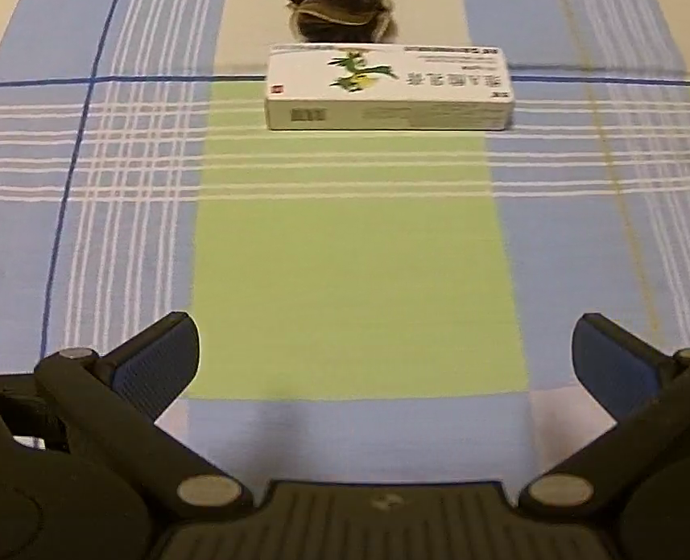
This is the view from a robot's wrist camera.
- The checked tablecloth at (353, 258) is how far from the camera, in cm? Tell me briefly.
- Depth: 28.0 cm.
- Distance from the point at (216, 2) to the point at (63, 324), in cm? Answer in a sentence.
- It's about 20.8 cm.
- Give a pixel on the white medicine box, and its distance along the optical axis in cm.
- (388, 88), 28.5 cm
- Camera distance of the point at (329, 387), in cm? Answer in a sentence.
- The camera is 25.8 cm from the point at (329, 387).
